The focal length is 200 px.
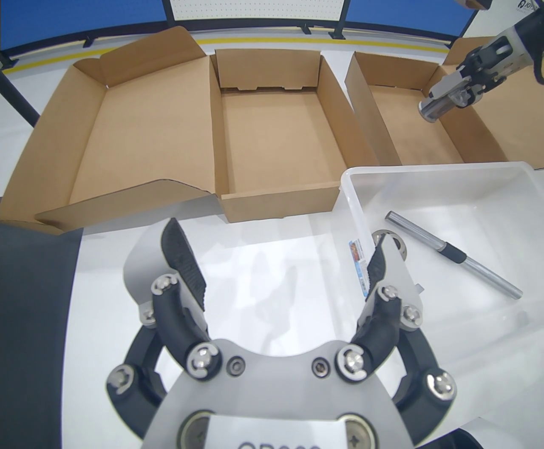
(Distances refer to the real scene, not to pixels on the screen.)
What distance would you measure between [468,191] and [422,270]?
0.471ft

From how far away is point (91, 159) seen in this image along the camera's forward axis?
11.12 inches

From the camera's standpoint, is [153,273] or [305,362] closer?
[305,362]

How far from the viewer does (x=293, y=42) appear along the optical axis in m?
1.41

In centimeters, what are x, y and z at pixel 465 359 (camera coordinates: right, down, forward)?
(24.8, 16.6, 23.1)

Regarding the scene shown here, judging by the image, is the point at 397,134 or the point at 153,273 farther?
the point at 397,134

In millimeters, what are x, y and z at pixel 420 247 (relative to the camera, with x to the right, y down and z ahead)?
(224, 30, 291)

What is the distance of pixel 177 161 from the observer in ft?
0.82

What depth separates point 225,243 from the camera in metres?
0.27

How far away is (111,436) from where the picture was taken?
0.596ft

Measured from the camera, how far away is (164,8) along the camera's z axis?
1.26 m

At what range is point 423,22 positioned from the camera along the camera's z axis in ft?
5.11

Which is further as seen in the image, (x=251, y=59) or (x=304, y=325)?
(x=251, y=59)

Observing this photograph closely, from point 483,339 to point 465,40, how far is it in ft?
1.88

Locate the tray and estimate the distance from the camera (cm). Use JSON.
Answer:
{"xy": [434, 170], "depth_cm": 23.4}

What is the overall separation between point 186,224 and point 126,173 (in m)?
0.10

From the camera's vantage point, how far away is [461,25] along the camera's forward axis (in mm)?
1547

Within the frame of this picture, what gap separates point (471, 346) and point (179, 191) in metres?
0.40
